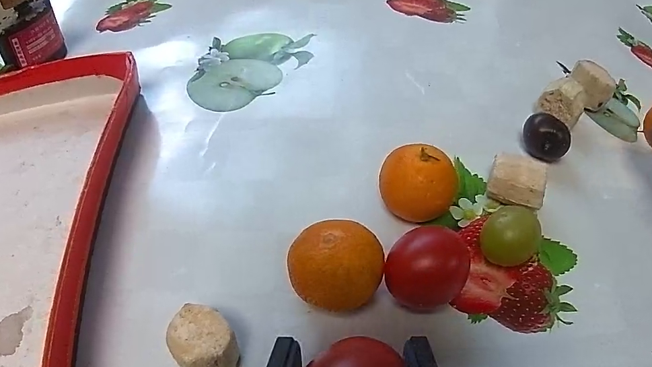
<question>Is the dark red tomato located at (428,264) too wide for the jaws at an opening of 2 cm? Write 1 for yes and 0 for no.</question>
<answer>1</answer>
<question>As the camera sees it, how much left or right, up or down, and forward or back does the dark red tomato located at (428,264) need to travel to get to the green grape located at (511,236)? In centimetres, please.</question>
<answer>3.9 right, 1.0 up and 1.9 forward</answer>
